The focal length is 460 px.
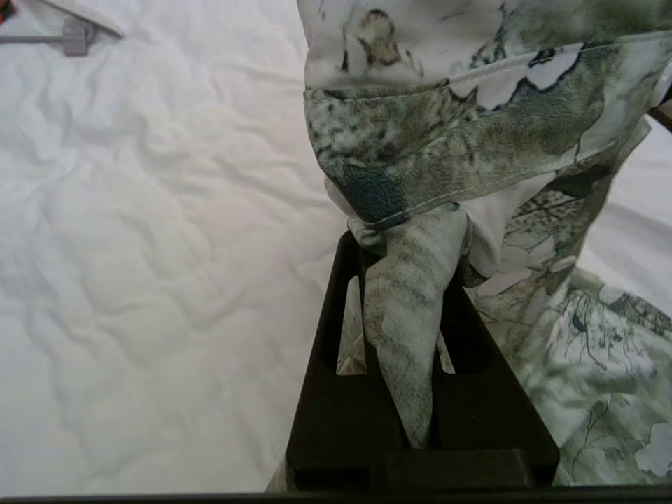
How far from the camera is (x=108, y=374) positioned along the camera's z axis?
416mm

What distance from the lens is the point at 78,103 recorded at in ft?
1.870

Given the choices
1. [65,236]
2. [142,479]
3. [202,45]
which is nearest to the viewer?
[142,479]

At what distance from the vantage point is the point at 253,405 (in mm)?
404

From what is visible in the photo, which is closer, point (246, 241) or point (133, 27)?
point (246, 241)

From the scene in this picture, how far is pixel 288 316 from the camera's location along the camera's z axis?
0.445 meters

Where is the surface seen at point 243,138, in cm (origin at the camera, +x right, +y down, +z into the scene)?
(-11.4, -13.8, 55.7)

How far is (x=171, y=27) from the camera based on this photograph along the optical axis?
65.0cm

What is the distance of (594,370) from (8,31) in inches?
32.45

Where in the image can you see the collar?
(456,139)

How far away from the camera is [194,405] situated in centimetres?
40.4

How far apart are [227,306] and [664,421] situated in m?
0.418

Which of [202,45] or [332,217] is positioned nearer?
[332,217]

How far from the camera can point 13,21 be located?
0.626 meters

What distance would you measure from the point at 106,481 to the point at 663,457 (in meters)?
0.482

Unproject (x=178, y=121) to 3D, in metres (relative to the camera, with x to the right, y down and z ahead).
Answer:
(-0.196, -0.162, 0.566)

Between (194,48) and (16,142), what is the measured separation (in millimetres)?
254

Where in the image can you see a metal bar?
(1,38)

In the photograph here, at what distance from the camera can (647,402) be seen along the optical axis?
40.4cm
